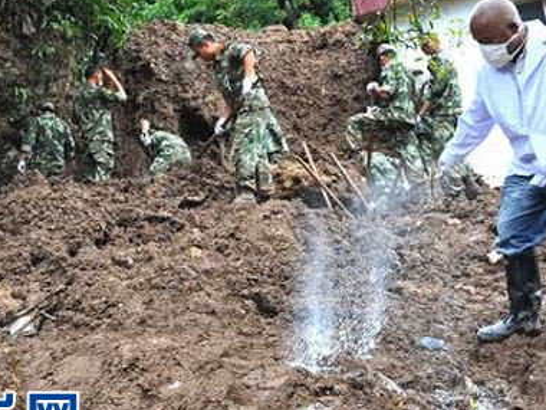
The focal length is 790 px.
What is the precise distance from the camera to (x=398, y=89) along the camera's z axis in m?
8.17

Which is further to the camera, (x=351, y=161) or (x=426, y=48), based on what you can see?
(x=351, y=161)

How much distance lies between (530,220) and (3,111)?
5703 mm

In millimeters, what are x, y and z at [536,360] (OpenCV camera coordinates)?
(1263, 743, 3766)

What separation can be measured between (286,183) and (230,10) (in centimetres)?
800

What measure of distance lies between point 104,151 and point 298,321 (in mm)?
4906

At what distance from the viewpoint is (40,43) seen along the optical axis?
828 centimetres

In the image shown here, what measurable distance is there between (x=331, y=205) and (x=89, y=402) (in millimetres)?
4112

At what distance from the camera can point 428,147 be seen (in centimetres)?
835

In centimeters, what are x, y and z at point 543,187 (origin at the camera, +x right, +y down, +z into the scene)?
(123, -8, 360)

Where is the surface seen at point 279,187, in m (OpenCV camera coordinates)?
(0.06, -0.16, 7.43)

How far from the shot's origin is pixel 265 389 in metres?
3.32

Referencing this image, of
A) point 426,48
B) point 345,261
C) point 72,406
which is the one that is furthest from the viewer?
point 426,48

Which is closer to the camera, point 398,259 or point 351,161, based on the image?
point 398,259

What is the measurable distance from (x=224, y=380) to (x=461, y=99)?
5.90 m

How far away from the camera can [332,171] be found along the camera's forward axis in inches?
326

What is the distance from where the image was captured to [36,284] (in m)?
4.94

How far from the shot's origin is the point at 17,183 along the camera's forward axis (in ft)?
23.6

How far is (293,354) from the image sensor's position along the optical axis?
3.95m

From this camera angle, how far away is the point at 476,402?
3.52 meters

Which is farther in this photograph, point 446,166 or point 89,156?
point 89,156

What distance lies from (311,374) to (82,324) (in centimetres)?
157

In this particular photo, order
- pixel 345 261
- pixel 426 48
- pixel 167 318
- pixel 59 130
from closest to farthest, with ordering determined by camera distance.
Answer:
pixel 167 318, pixel 345 261, pixel 426 48, pixel 59 130
